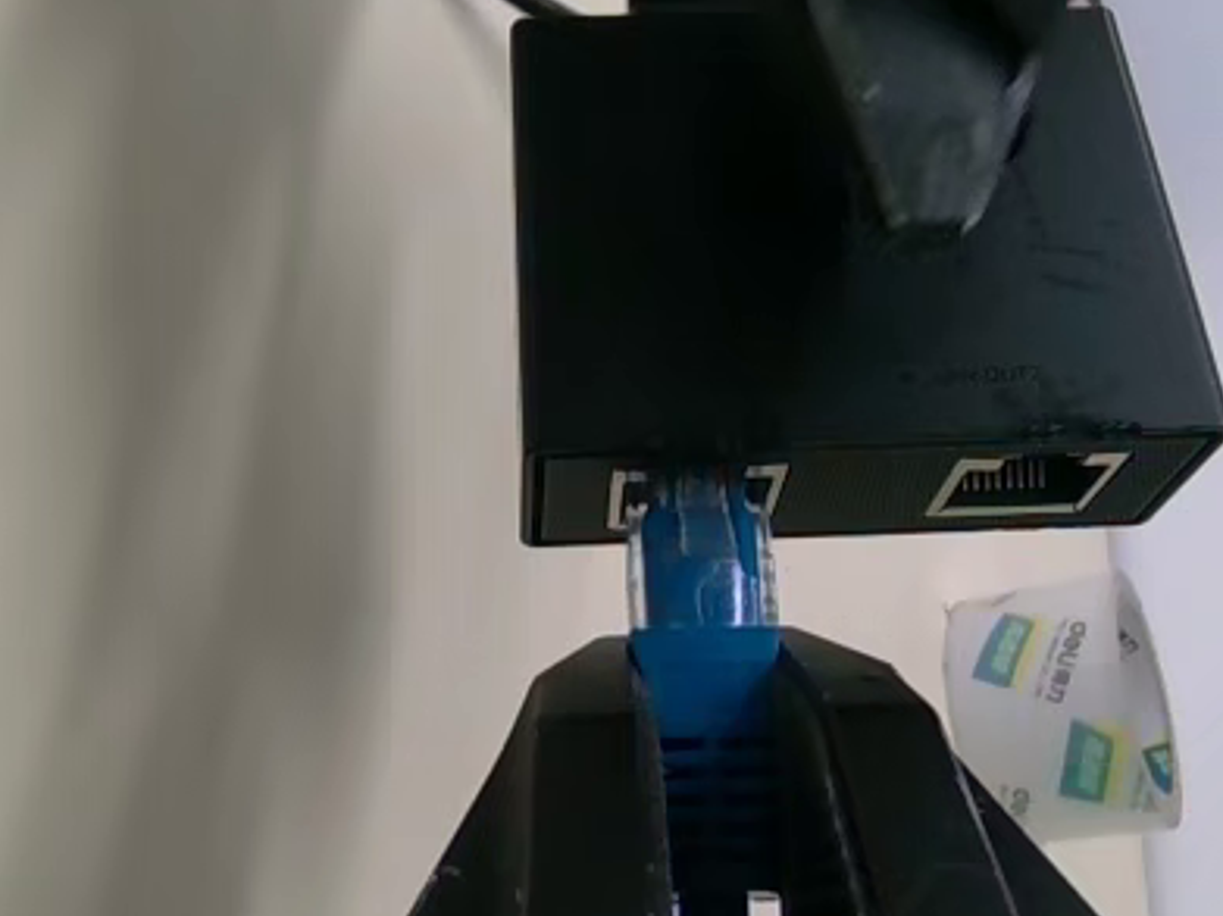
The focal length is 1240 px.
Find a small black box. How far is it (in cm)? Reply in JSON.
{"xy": [727, 311], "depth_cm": 9.8}
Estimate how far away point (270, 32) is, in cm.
19.1
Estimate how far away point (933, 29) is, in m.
0.085
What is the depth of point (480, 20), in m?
0.248
